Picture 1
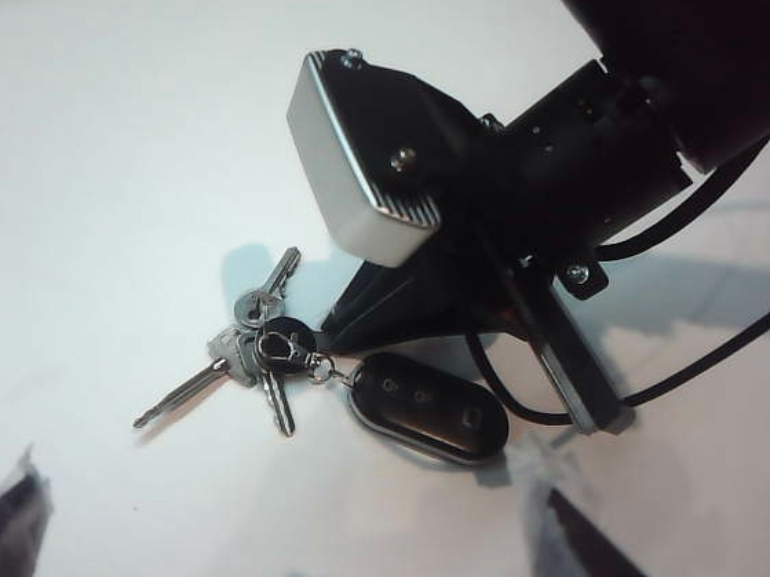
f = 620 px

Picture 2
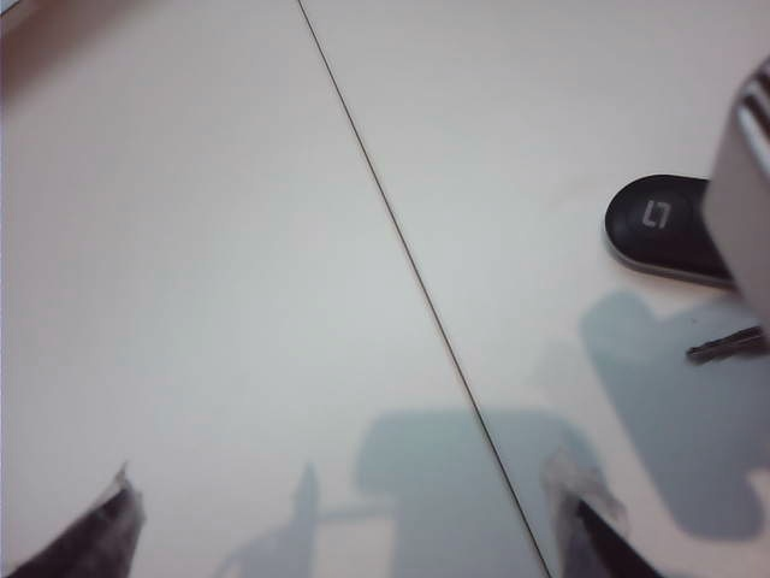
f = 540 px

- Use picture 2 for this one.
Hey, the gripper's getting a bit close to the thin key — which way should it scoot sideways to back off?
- left
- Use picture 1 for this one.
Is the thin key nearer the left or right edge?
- left
